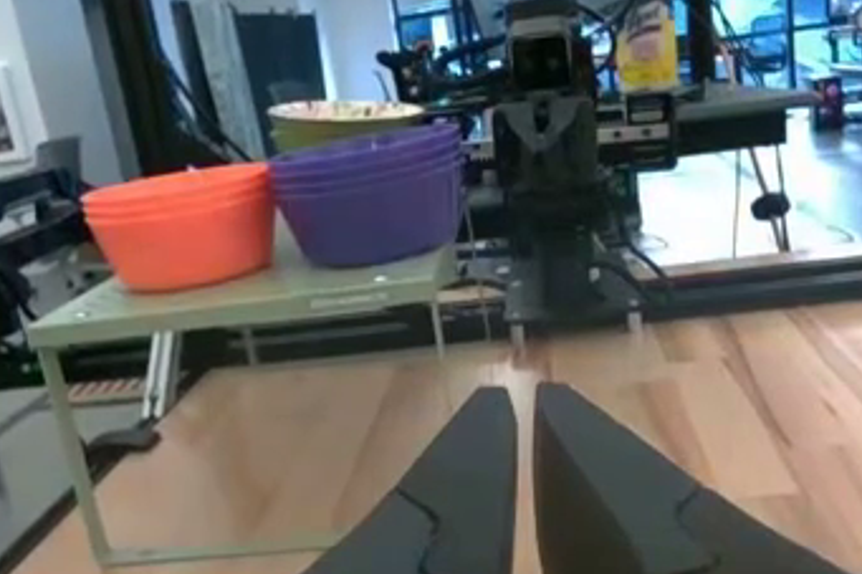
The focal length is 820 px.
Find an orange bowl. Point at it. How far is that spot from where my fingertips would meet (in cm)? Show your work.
Where the fingertips would meet: pixel (525, 421), depth: about 10.9 cm
Orange bowl: pixel (185, 249), depth: about 48.7 cm
Forward = object depth - fingertip depth = 48.7 - 10.9 = 37.8 cm
Right of the fingertips: about -16.5 cm
Down from the fingertips: about -3.8 cm
Total distance = sqrt(forward^2 + right^2 + down^2) = sqrt(37.8^2 + (-16.5)^2 + (-3.8)^2) = 41.4 cm
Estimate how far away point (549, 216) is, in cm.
76.8
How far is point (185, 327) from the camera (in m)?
0.453
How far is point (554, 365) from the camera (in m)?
0.704
